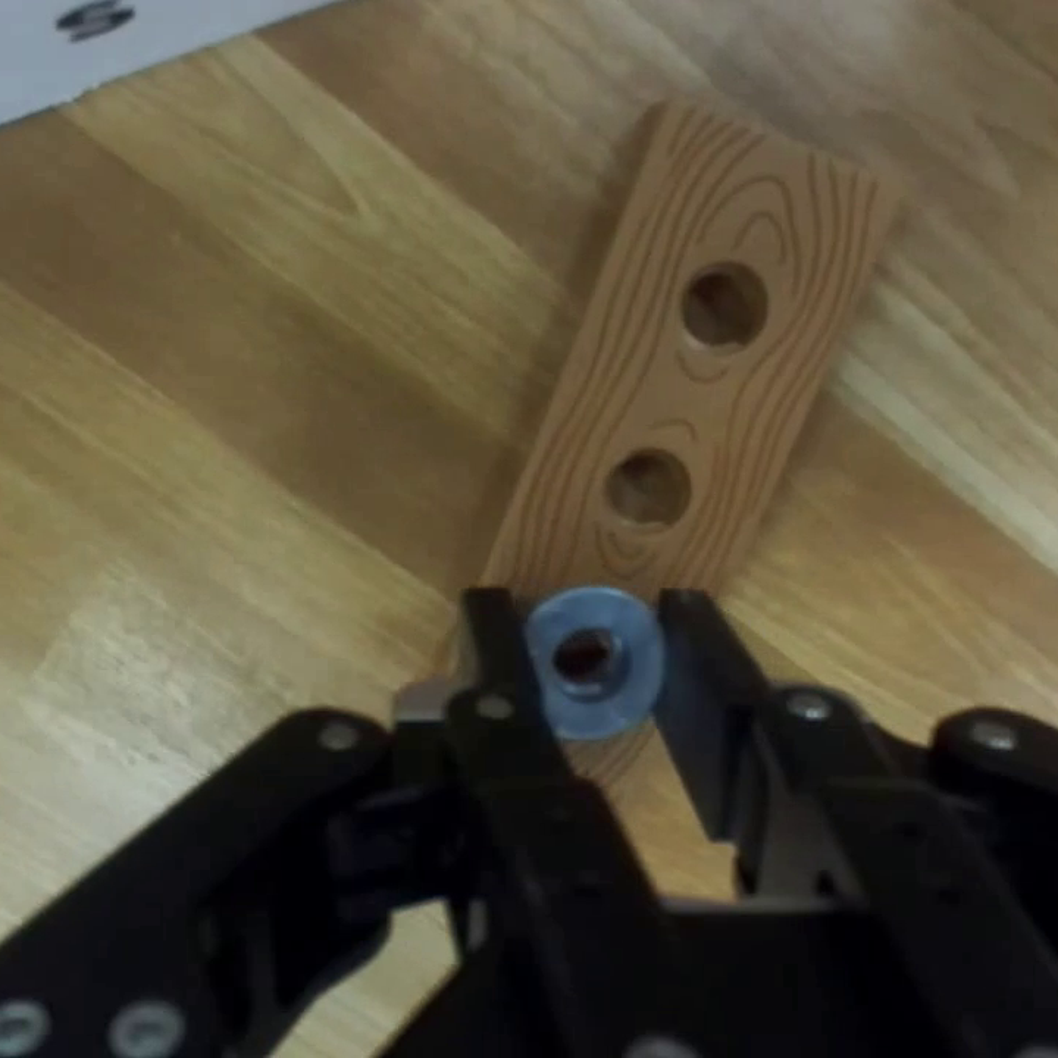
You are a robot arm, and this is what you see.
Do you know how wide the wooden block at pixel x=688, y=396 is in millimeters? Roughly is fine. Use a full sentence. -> A grasp on the wooden block at pixel x=688, y=396 requires a jaw opening of about 40 mm.
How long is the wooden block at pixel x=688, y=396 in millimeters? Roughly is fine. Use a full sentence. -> The longest measurement of the wooden block at pixel x=688, y=396 is around 74 mm.
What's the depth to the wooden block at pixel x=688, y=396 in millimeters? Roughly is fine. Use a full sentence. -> The camera sees the wooden block at pixel x=688, y=396 at a depth of 173 mm.
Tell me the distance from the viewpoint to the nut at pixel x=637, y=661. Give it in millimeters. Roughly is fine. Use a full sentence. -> Along the camera's viewing axis, the nut at pixel x=637, y=661 is 171 mm out.
